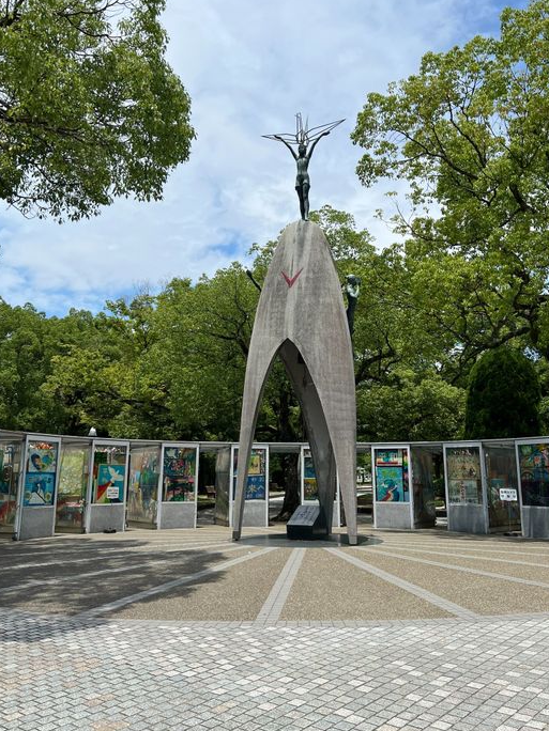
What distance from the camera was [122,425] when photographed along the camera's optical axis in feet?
83.2

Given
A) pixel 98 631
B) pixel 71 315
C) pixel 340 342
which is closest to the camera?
pixel 98 631

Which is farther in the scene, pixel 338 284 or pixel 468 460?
pixel 468 460

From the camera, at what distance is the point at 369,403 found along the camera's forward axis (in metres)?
21.8

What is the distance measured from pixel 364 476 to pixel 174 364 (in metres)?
27.2

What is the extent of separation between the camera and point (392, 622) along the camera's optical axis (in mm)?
6397

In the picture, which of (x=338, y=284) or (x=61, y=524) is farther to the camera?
(x=61, y=524)

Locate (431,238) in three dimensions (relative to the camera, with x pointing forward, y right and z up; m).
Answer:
(18.35, 4.96, 4.00)

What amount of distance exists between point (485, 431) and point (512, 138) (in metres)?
8.74

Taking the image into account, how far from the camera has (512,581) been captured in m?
8.59

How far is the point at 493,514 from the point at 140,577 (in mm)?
10725

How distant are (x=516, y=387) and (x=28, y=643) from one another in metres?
16.5

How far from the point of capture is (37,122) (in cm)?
882

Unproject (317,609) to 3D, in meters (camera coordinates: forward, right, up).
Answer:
(6.92, 0.50, -2.84)

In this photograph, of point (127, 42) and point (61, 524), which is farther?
point (61, 524)

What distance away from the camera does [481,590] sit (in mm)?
8018

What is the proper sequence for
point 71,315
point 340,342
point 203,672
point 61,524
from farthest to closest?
point 71,315, point 61,524, point 340,342, point 203,672

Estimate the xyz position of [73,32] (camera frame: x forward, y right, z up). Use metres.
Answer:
(8.86, -3.08, 5.10)

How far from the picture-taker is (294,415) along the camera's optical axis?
24.0 metres

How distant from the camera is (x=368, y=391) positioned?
22.0m

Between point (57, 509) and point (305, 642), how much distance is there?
11.6 m

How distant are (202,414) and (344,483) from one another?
9.74 metres

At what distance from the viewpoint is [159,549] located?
12.0 m
